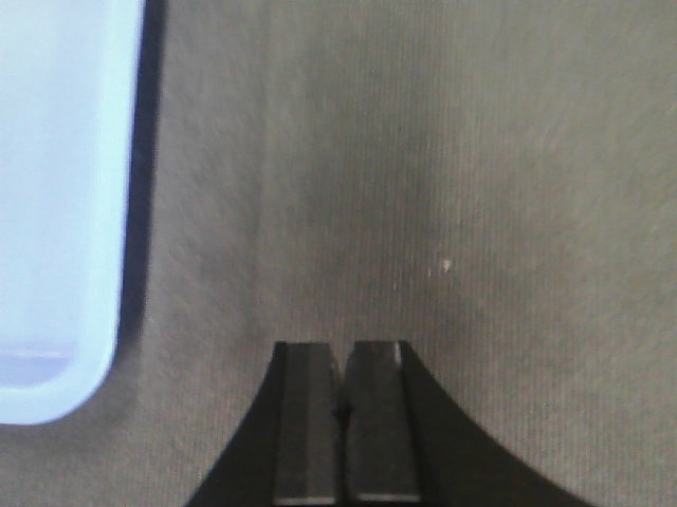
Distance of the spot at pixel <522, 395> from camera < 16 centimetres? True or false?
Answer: false
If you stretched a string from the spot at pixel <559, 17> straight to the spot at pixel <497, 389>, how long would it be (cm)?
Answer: 17.0
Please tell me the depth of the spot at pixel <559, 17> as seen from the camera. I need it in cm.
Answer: 23.6
